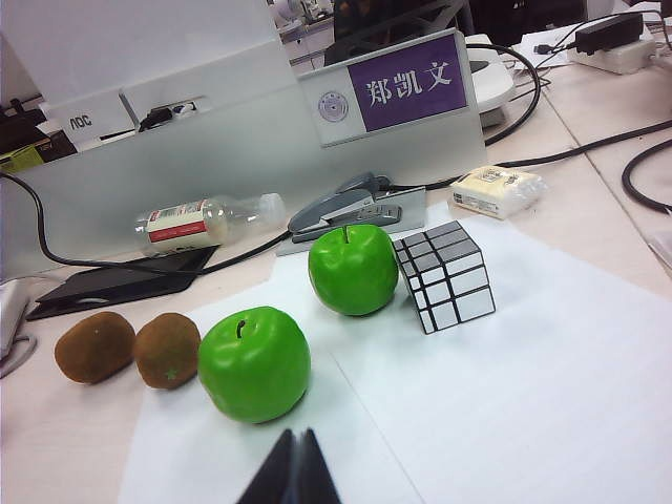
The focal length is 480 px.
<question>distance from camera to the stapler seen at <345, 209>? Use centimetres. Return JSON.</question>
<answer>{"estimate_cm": 55.3}</answer>
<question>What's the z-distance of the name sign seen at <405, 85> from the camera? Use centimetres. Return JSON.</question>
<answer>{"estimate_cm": 54.3}</answer>
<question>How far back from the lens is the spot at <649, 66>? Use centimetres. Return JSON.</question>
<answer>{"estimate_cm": 70.4}</answer>
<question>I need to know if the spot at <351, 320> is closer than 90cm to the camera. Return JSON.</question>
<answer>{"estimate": true}</answer>
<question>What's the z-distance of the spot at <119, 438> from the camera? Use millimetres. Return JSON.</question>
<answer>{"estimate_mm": 394}</answer>
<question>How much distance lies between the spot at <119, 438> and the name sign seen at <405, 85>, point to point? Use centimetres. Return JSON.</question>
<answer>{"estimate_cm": 45.1}</answer>
